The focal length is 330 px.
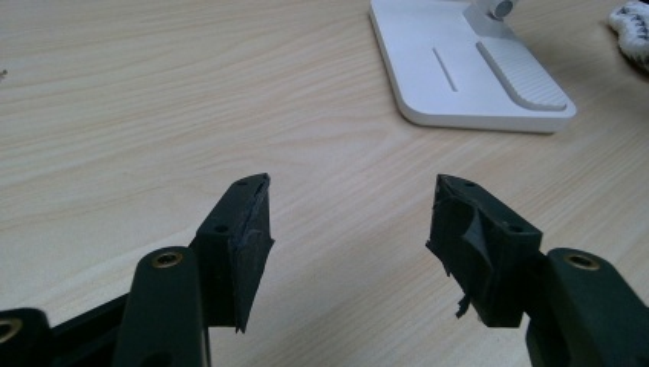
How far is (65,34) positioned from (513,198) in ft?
1.04

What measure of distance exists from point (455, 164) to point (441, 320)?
9.7cm

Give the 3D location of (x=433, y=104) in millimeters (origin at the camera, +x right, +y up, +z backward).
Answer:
(72, 52, -219)

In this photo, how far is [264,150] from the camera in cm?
18.8

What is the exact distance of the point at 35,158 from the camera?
0.17 meters

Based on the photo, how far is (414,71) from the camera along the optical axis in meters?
0.24

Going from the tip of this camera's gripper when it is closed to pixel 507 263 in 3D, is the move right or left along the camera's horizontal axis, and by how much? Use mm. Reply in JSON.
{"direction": "right", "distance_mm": 31}

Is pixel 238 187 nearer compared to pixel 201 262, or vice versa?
pixel 201 262

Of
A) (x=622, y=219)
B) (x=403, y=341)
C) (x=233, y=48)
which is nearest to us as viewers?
(x=403, y=341)

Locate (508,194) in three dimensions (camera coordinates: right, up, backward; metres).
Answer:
(0.106, -0.006, -0.191)

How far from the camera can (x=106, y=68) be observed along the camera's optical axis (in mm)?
216

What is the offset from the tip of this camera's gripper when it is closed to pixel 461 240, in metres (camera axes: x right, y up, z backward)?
(0.027, -0.008, 0.026)

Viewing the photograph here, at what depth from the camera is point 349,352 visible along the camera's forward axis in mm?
128

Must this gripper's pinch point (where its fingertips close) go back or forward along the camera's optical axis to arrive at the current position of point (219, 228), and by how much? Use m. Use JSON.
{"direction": "back", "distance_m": 0.040}

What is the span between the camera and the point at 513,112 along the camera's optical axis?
0.711ft

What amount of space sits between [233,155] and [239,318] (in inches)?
4.75

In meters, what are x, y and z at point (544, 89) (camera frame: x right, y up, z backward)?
(0.157, 0.068, -0.236)

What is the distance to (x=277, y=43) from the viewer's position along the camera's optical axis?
260 mm

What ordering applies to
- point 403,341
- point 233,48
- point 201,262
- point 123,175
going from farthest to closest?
point 233,48
point 123,175
point 403,341
point 201,262

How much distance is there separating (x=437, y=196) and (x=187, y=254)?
72mm

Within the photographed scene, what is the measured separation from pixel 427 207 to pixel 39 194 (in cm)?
18.9

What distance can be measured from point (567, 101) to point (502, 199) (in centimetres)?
10.5

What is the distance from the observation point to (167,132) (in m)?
0.19

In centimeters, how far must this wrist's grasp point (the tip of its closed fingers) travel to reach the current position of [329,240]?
4.9

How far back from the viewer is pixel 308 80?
235 mm

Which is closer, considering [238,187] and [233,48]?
[238,187]

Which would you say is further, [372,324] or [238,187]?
[372,324]
